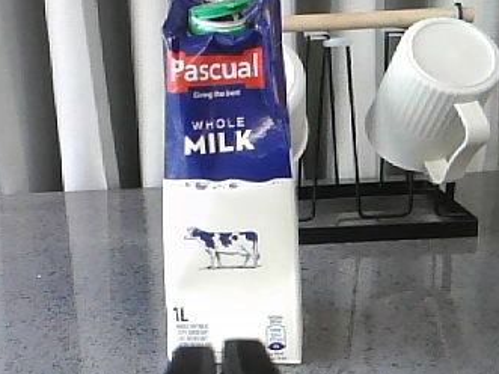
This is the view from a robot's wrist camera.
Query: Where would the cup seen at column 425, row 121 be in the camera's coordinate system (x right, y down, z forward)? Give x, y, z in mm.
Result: (141, -62, 544)
